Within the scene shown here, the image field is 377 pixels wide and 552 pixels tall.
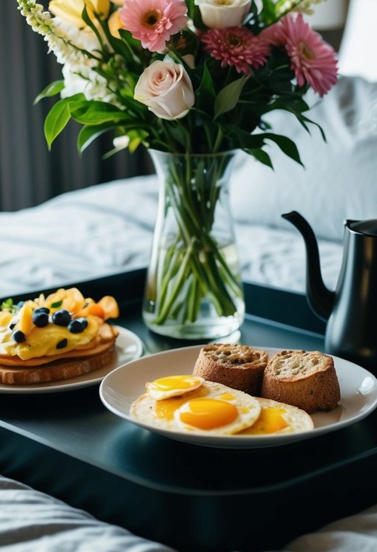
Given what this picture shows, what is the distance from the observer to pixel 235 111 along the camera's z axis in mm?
1338

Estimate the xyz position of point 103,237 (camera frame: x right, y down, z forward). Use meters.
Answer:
(-0.19, -0.08, 2.11)

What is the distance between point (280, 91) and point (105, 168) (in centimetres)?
254

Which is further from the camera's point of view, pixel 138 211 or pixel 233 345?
pixel 138 211

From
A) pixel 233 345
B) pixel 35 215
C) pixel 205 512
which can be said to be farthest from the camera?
pixel 35 215

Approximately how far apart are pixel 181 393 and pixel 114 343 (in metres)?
0.32

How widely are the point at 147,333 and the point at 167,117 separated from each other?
38 cm

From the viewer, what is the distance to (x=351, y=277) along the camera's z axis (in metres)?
1.19

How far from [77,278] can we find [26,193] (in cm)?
171

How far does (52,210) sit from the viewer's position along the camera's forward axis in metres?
2.41

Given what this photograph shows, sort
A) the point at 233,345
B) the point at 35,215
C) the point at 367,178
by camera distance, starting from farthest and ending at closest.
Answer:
the point at 35,215, the point at 367,178, the point at 233,345

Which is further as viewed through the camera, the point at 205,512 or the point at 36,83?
the point at 36,83

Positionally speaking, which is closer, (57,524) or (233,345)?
(57,524)

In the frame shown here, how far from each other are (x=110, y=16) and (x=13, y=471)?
2.16 feet

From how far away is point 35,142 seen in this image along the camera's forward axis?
348 centimetres

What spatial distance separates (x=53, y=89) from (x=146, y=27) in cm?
24

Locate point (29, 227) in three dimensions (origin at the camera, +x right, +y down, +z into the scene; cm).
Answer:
(-37, -11, 225)

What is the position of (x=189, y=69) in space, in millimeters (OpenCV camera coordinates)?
(1, -283, 1302)

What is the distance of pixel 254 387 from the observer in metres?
1.11

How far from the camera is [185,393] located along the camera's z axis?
3.39 ft

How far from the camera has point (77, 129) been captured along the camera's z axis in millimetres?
3666

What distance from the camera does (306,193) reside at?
2098mm

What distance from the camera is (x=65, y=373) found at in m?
1.22
